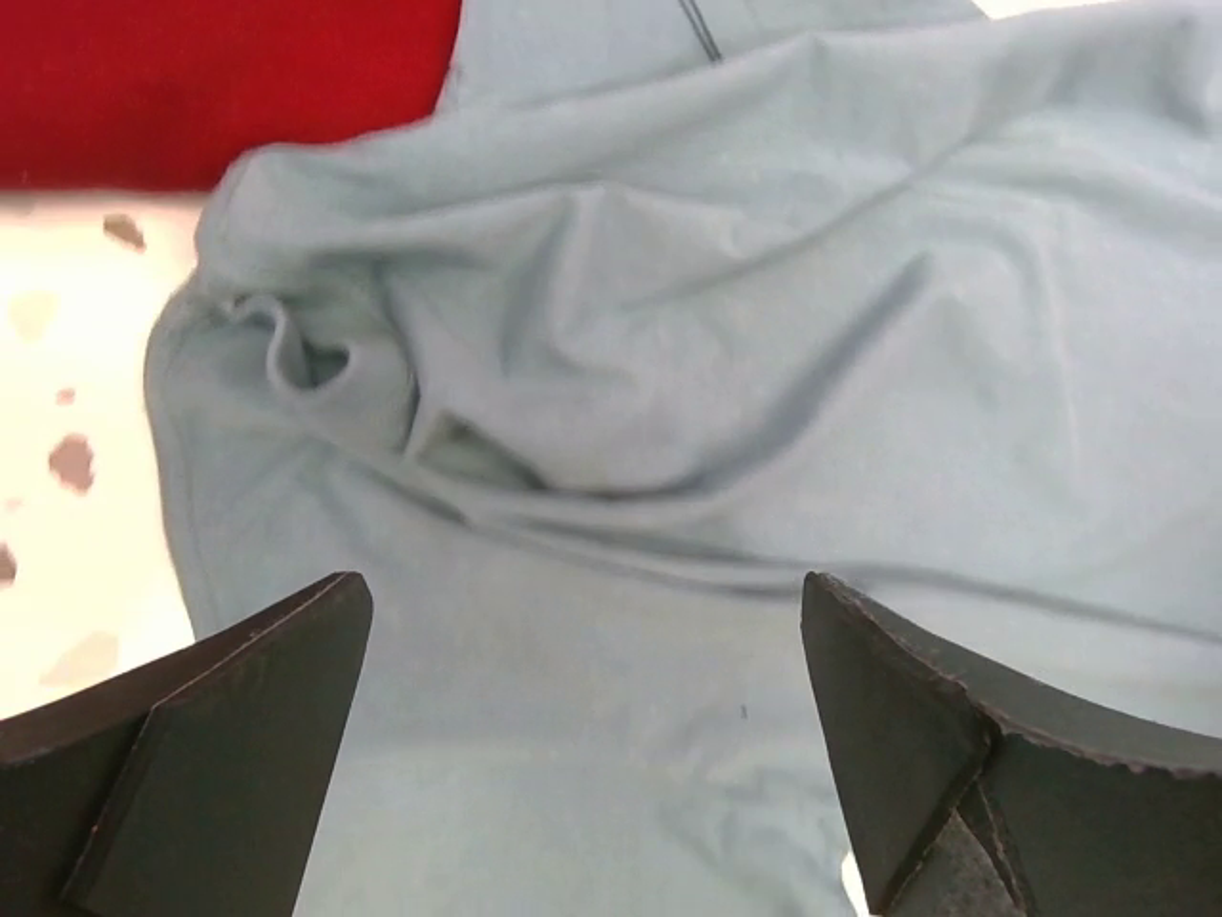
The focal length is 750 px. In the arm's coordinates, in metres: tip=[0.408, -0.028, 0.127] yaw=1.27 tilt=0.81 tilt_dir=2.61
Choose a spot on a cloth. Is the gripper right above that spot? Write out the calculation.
Cloth: at (850, 304)
Where the gripper would land: (516, 516)
Offset right in the image ≈ 0.129 m
Offset up in the image ≈ 0.079 m
Image right, in the arm's axes = (cos(yaw), sin(yaw)) = (cos(1.27), sin(1.27)) = (0.296, 0.955)
Image up, in the arm's axes = (-sin(yaw), cos(yaw)) = (-0.955, 0.296)
Move = offset right · image right + offset up · image up = 0.129 · (0.296, 0.955) + 0.079 · (-0.955, 0.296) = (-0.037, 0.147) m
Target = tip + move = (0.408, -0.028) + (-0.037, 0.147) = (0.371, 0.119) m
Length of the move = √((-0.037)² + 0.147²) = 0.152 m
Lined up (within 0.02 m)? 0.152 ≥ 0.02, so no
